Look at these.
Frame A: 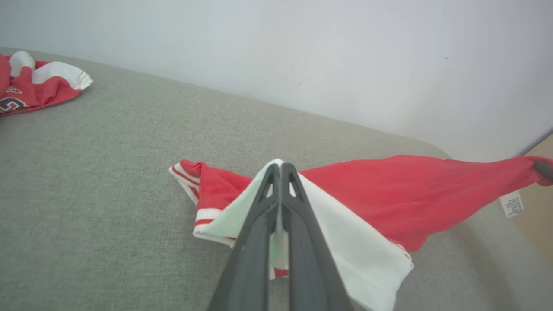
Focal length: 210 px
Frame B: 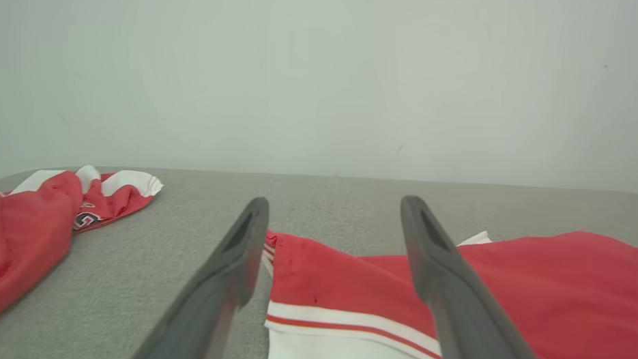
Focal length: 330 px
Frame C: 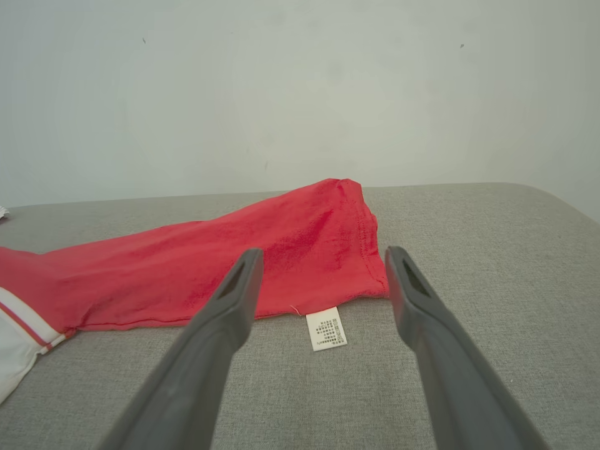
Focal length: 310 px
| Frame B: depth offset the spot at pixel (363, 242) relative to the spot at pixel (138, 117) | -26 centimetres |
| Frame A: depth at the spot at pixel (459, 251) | 29 centimetres |
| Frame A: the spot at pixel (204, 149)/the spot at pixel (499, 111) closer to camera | the spot at pixel (204, 149) |
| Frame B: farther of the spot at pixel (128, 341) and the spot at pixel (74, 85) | the spot at pixel (74, 85) |
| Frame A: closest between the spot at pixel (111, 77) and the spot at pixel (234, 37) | the spot at pixel (111, 77) |
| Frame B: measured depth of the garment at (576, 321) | 22 centimetres |
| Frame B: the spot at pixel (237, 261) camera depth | 8 centimetres |
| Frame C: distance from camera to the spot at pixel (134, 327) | 26 centimetres |
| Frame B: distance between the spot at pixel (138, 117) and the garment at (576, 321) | 64 centimetres |
